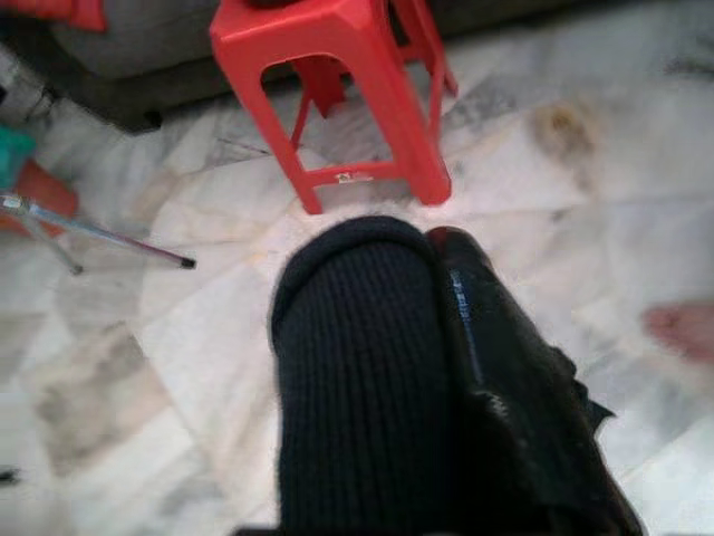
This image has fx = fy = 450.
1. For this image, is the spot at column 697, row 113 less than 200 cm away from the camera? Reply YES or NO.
YES
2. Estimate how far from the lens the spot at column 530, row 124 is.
The depth is 93.8 cm.
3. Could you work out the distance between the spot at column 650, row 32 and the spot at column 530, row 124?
approx 30.7 cm
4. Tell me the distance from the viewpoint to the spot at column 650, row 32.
93.0 cm or so.
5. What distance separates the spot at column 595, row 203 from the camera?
Somewhere near 83.2 cm.
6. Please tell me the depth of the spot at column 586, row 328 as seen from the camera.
The spot at column 586, row 328 sits about 73.5 cm away.
